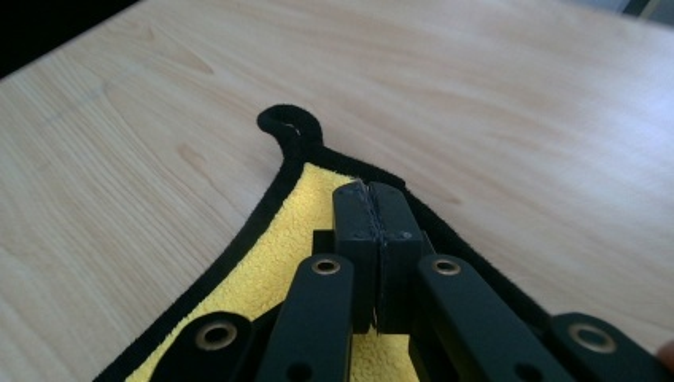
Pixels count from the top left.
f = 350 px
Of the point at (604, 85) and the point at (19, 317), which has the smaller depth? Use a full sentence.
Depth-wise, of the point at (604, 85) and the point at (19, 317), the nearer is the point at (19, 317).
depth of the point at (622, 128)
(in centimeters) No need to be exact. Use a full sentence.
The point at (622, 128) sits 18 cm from the camera.
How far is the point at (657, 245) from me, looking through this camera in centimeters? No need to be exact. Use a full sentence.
The camera sees the point at (657, 245) at a depth of 15 cm.
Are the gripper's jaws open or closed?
closed
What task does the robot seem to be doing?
handling a yellow towel
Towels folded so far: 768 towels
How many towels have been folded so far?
768 towels
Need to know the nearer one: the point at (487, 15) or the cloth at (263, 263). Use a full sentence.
Weighing the point at (487, 15) against the cloth at (263, 263) for camera distance, the nearer is the cloth at (263, 263).
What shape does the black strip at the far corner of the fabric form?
a small loop
